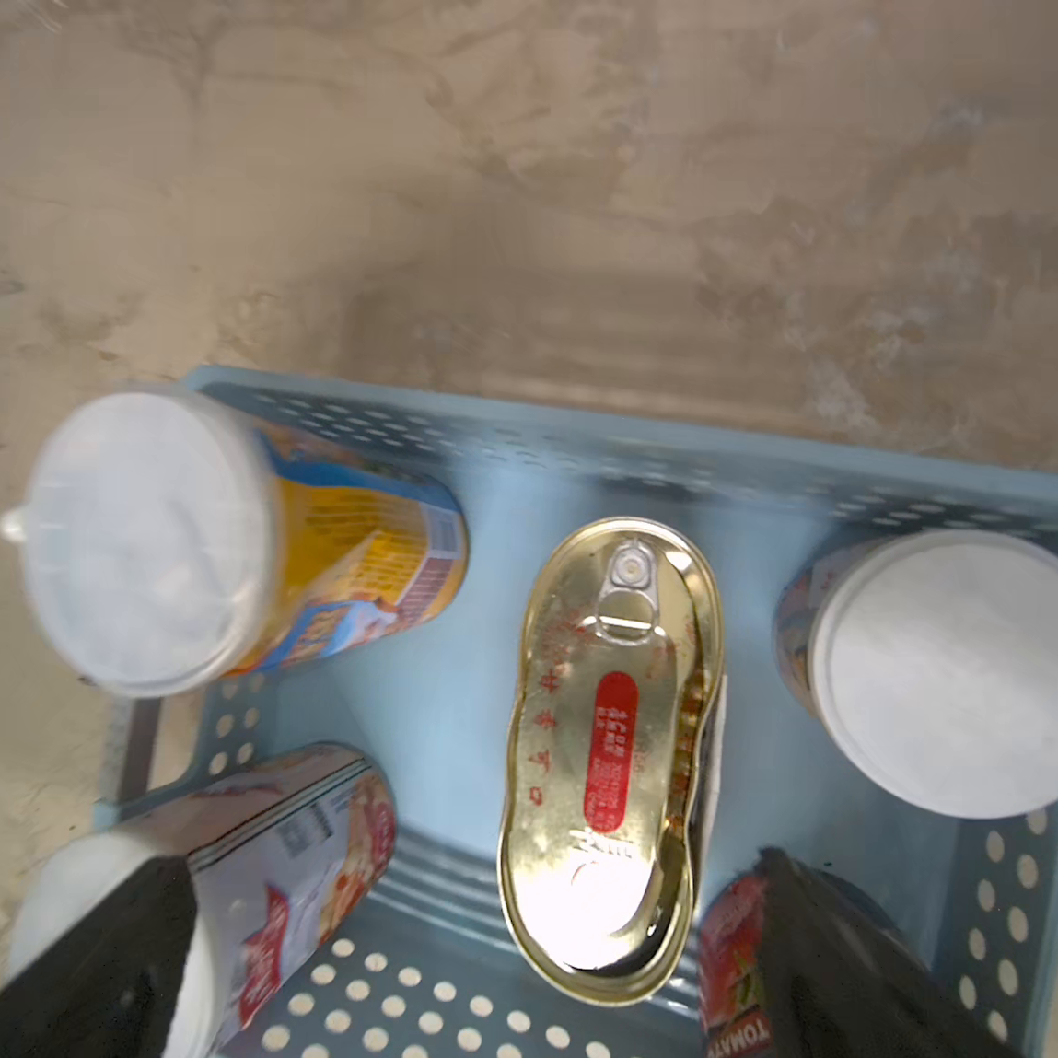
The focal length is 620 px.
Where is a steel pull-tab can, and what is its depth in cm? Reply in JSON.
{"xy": [620, 646], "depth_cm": 20.1}
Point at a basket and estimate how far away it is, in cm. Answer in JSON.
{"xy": [417, 1015], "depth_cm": 22.7}
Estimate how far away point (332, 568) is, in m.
0.17
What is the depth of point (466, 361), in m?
0.28
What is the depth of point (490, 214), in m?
0.28
